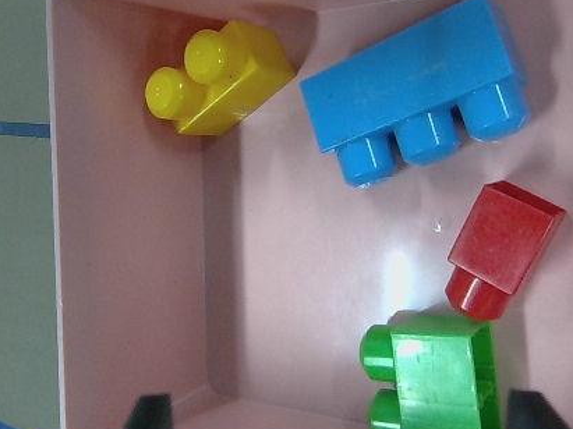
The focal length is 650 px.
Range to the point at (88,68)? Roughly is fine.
Its depth is about 32 cm.
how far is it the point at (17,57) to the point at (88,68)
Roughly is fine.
My estimate is 20 cm.
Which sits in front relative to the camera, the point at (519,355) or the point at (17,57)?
The point at (519,355), I think.
